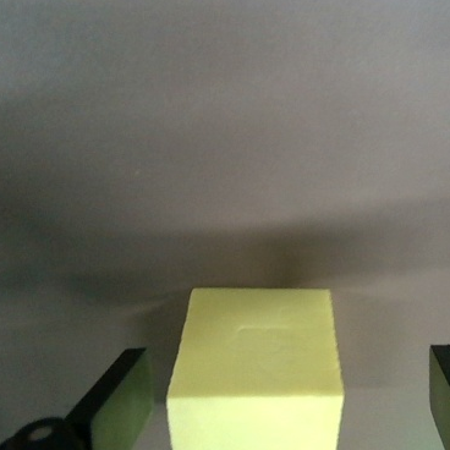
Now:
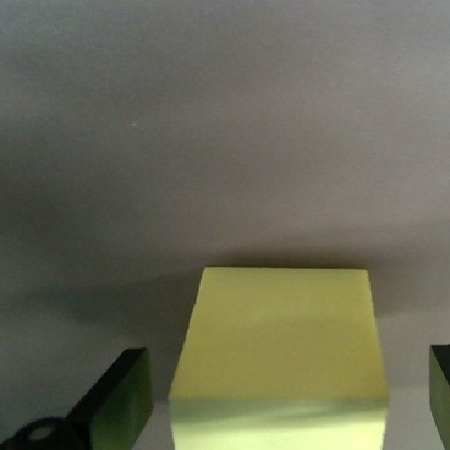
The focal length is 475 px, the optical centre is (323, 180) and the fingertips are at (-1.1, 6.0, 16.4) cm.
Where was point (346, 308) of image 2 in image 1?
[311, 321]
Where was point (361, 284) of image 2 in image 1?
[324, 301]
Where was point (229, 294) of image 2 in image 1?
[214, 310]
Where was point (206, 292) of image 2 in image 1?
[194, 310]
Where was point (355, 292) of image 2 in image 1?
[318, 308]
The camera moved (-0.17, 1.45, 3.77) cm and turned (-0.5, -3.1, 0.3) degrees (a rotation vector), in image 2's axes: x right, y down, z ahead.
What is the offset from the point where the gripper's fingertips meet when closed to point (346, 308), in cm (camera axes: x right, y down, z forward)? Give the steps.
Match in image 1: (311, 321)
Lens distortion: small
Corrected for the turn = (311, 321) rotated by (0.5, 3.1, -0.3) degrees = (337, 317)
Parallax in x = 337 - 346 = -9 px, too small to triangulate
Estimated depth: about 15.9 cm
Right of the camera = (x - centre x) * depth / focal length = (346 - 323) * 15.9 / 475 = 0.8 cm
Down from the camera = (y - centre y) * depth / focal length = (308 - 180) * 15.9 / 475 = 4.3 cm
From the fingertips = (right, down, depth) - fingertips = (0.8, 4.3, 15.9) - (-1.1, 6.0, 16.4) = (1.9, -1.7, -0.5) cm
Between the fingers? maybe
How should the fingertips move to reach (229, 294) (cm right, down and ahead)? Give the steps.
Match in image 1: (214, 310)
Lens distortion: small
Corrected for the turn = (214, 310) rotated by (0.5, 3.1, -0.3) degrees = (242, 305)
Parallax in x = 242 - 229 = 13 px
Pixels from centre = 242 - 323 = -81 px
Depth = (focal length * move right - pixels from centre * move ahead) / parallax = (475 * (-0.17) - (-81) * 3.77) / 13 = (-80.75 - (-305.37)) / 13 = 224.62 / 13 = 17.3 cm
Right of the camera = (x - centre x) * depth / focal length = (229 - 323) * 17.3 / 475 = -3.4 cm
Down from the camera = (y - centre y) * depth / focal length = (294 - 180) * 17.3 / 475 = 4.2 cm
From the fingertips = (right, down, depth) - fingertips = (-3.4, 4.2, 17.3) - (-1.1, 6.0, 16.4) = (-2.3, -1.8, 0.9) cm
Between the fingers? maybe
